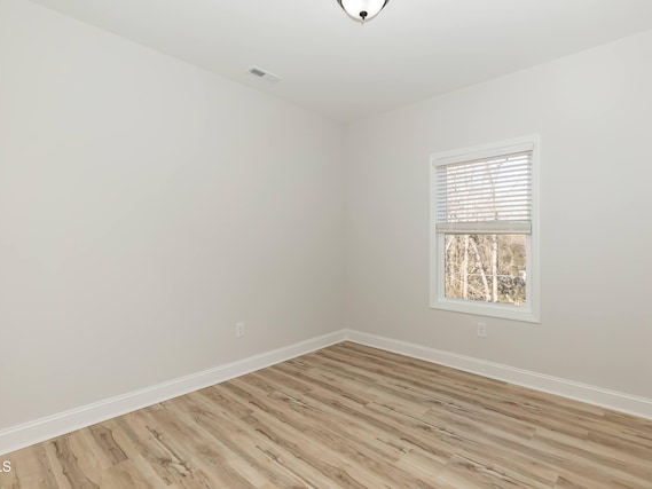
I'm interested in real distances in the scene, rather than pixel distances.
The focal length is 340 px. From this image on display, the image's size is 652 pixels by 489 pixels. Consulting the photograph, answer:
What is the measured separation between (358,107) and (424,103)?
718mm

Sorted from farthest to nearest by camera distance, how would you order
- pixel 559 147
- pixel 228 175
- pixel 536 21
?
pixel 228 175 → pixel 559 147 → pixel 536 21

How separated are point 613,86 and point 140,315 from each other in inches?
156

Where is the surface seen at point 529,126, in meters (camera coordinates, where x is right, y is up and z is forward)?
(1.75, 1.01, 2.87)

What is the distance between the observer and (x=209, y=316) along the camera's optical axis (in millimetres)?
3091

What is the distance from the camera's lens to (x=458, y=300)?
3405 mm

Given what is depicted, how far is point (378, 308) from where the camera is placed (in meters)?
4.02

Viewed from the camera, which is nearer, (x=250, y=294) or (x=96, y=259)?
(x=96, y=259)

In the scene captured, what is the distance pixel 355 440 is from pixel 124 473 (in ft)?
4.28

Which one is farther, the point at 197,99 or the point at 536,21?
the point at 197,99

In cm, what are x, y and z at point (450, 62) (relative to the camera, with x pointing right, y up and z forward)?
(104, 151, 281)

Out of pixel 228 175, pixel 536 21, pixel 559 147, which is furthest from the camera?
pixel 228 175

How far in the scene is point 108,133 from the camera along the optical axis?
2.54 m

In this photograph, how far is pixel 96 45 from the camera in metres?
2.49

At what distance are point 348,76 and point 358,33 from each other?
631 mm

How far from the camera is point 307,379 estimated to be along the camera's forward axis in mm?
3143

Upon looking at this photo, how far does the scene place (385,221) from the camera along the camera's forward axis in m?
3.95

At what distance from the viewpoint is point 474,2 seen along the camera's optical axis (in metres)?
2.12

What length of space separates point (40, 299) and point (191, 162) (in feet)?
4.72

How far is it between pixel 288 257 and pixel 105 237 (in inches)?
66.3

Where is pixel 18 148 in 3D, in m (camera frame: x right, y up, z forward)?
(-1.88, 0.59, 2.21)

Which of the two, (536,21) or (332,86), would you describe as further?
(332,86)

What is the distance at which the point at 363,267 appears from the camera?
13.7ft
